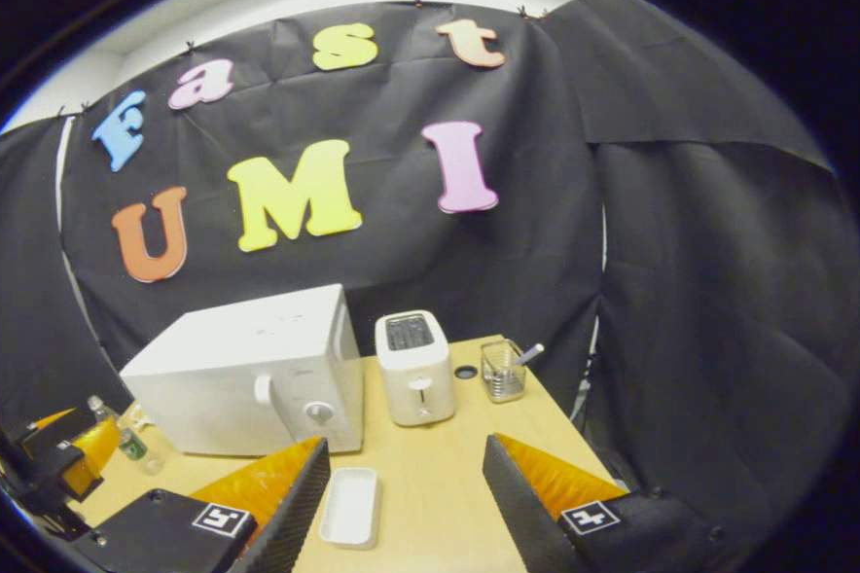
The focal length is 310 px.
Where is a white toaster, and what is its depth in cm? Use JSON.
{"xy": [414, 368], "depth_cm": 51.2}
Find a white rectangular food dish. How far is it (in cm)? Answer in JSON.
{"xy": [350, 507], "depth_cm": 38.9}
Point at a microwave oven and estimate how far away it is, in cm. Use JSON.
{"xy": [255, 373], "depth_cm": 41.8}
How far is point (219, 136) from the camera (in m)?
0.663
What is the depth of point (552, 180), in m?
0.751
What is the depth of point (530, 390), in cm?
61.9
